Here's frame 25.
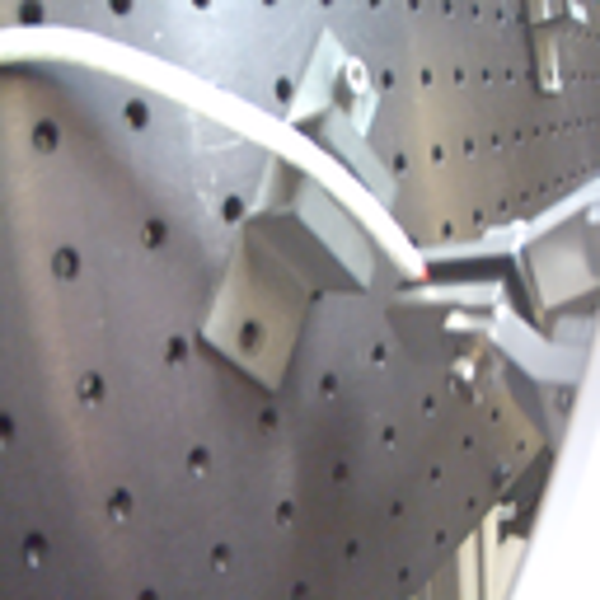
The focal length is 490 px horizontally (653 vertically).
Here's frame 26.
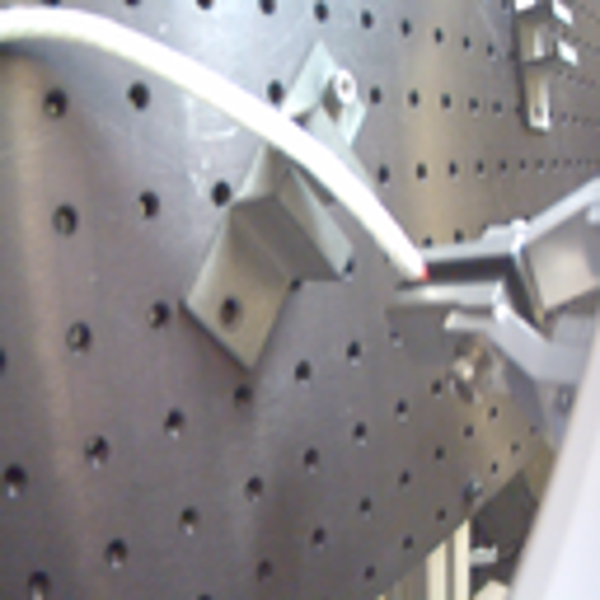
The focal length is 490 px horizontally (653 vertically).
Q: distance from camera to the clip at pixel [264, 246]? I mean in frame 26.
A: 0.160 m or so.
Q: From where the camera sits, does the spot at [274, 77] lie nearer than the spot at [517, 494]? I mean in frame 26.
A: yep
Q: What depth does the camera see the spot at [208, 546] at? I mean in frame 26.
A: 0.154 m, roughly.
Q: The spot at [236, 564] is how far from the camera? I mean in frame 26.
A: 0.160 m or so.
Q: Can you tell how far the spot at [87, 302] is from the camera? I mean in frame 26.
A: 0.129 m or so.
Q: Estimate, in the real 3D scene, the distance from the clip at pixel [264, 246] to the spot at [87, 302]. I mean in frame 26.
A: 0.059 m or so.
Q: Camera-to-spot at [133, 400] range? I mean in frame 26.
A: Estimated at 0.138 m.
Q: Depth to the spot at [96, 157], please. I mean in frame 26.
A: Its depth is about 0.129 m.
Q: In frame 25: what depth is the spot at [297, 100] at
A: It's about 0.153 m away.
